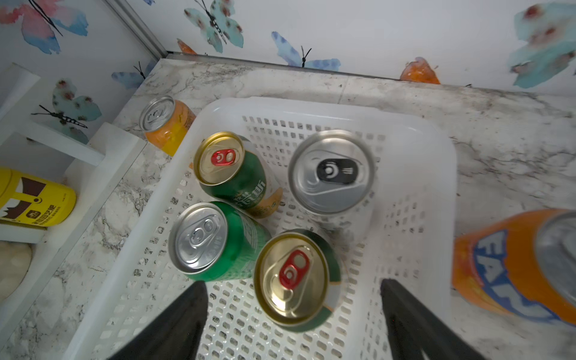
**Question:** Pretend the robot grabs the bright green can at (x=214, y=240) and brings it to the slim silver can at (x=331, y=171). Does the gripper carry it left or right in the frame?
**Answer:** Right

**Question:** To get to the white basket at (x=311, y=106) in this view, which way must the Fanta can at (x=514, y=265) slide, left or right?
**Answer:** Left

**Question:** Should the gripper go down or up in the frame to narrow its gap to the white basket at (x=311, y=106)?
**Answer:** Up

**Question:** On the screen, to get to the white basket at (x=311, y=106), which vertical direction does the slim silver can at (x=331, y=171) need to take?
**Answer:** Up

